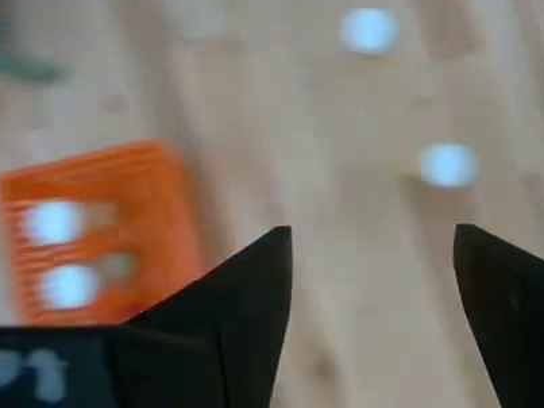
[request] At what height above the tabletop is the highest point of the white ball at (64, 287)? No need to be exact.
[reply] Its top is 7 cm up.
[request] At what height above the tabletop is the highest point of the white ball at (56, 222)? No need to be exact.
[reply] Its top is 7 cm up.
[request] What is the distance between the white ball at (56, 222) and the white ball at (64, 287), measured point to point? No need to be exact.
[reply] It comes to 4 cm.
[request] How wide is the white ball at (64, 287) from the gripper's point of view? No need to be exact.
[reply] It's about 3 cm across.
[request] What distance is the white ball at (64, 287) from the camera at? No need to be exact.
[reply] 26 cm.
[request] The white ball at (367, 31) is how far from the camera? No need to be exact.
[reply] 27 cm.
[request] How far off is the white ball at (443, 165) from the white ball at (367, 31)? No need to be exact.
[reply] Looks like 9 cm.
